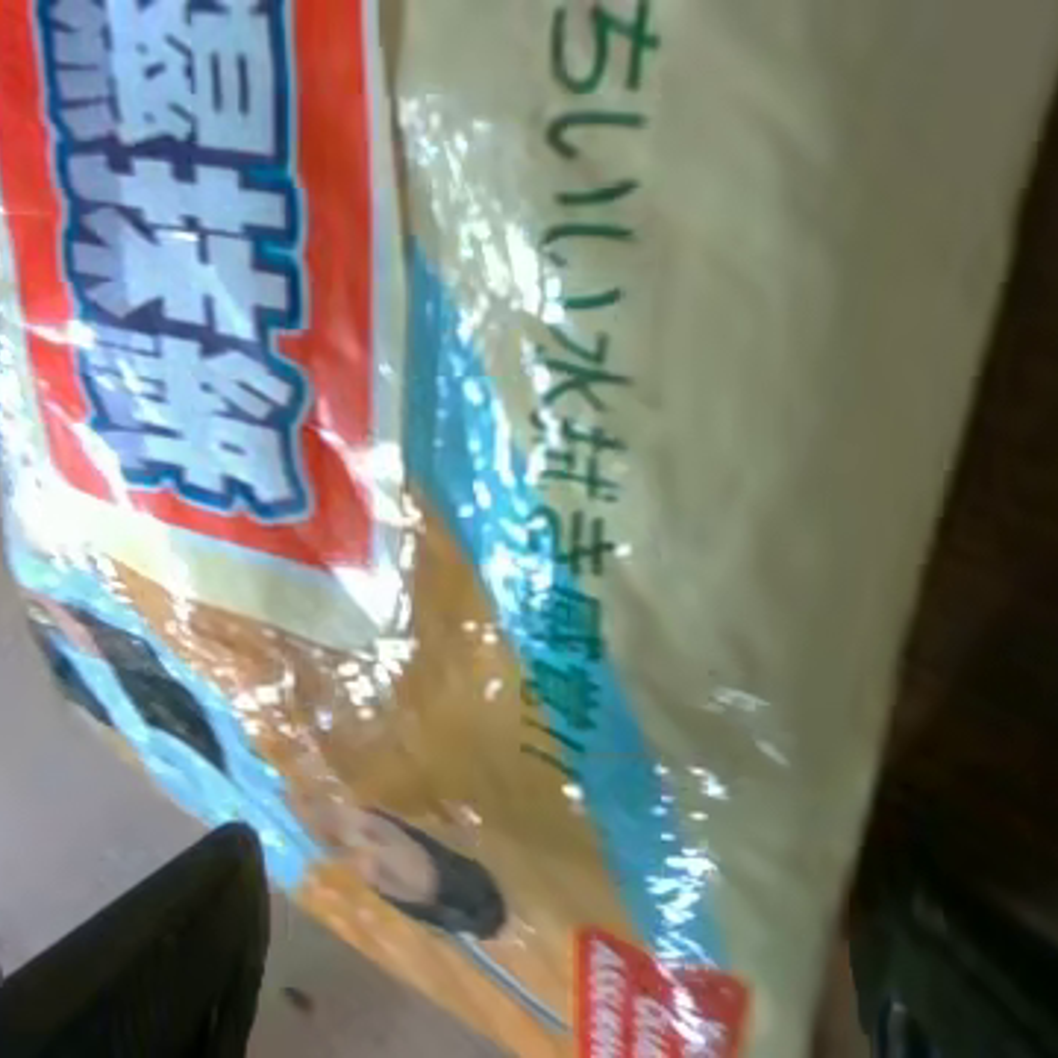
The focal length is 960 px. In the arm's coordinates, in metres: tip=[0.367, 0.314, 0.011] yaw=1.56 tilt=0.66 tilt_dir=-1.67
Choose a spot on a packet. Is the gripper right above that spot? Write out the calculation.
Packet: at (512, 442)
Spot straight below the gripper: (556, 875)
Error right in the image ≈ 0.002 m
Error up in the image ≈ 0.047 m
Image right, in the arm's axes = (cos(yaw), sin(yaw)) = (cos(1.56), sin(1.56)) = (0.011, 1.000)
Image up, in the arm's axes = (-sin(yaw), cos(yaw)) = (-1.000, 0.011)
Move = error right * image right + error up * image up = 0.002 * (0.011, 1.000) + 0.047 * (-1.000, 0.011) = (-0.047, 0.003) m
New position = tip + move = (0.367, 0.314) + (-0.047, 0.003) = (0.320, 0.317) m
Distance to move = sqrt((-0.047)^2 + 0.003^2) = 0.047 m
Lined up (within 0.02 m)? 0.047 >= 0.02, so no
